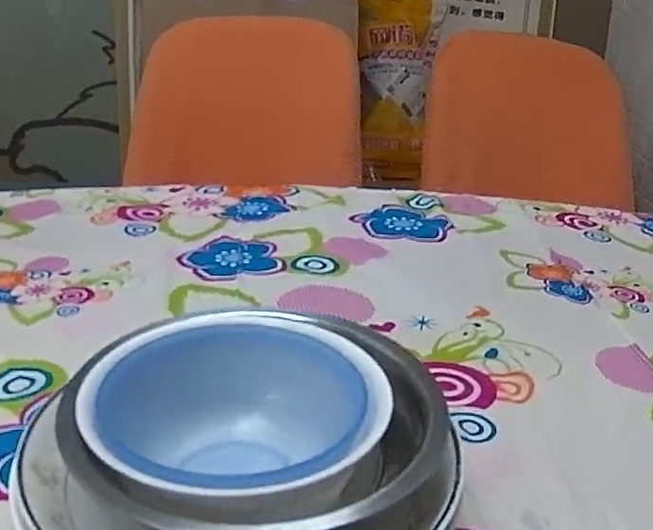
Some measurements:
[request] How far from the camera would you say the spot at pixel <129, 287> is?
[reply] 478 millimetres
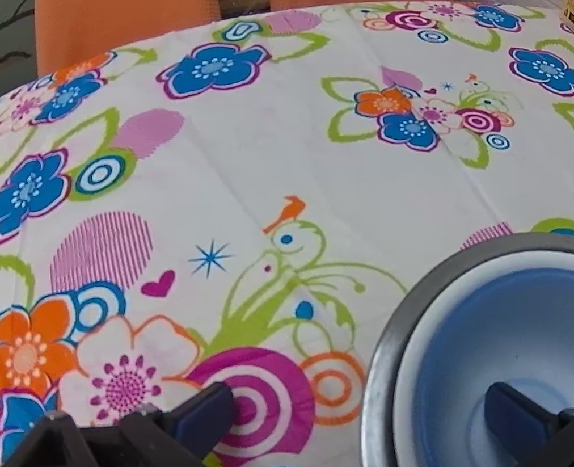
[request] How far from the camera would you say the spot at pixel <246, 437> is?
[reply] 145 millimetres
